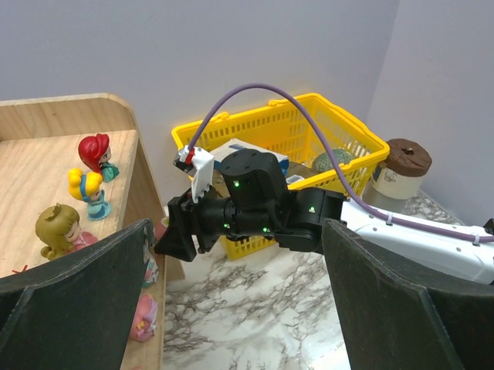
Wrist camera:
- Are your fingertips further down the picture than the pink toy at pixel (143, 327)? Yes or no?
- no
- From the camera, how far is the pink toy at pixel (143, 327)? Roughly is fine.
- ~41 cm
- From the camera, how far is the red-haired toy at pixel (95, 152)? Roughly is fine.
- ~33 cm
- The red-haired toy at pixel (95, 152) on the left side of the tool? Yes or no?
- yes
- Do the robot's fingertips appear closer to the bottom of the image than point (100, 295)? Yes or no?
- no
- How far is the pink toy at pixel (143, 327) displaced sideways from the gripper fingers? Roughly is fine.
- left by 14 cm
